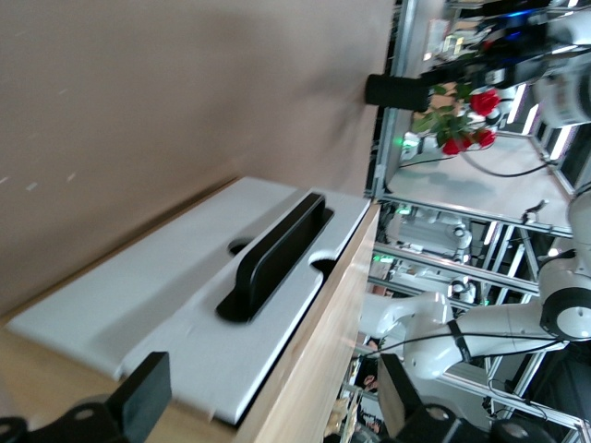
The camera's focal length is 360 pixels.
<question>Need depth of the spot at pixel (47, 283) from the camera. (Unit: inches) Leave out the unit.</question>
<answer>11</answer>
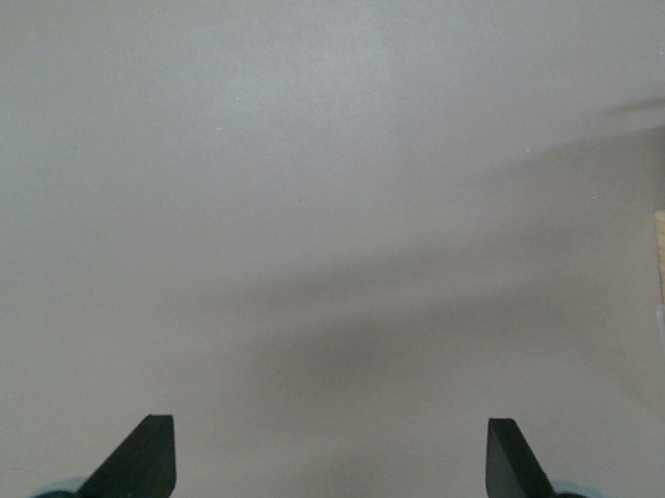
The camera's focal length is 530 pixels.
<question>Need depth of the spot at pixel (558, 84) from the camera. (Unit: inches) Leave out the unit.</question>
<answer>20</answer>
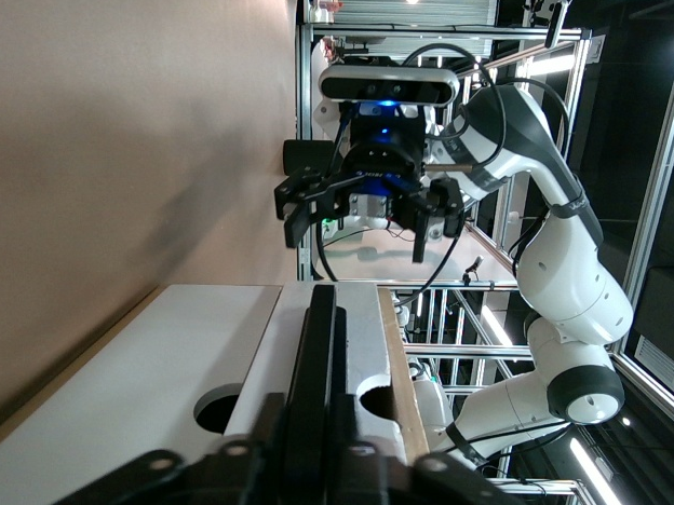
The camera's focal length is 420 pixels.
<question>Need depth of the spot at pixel (450, 479) from the camera. (Unit: inches) Leave out the unit.</question>
<answer>4</answer>
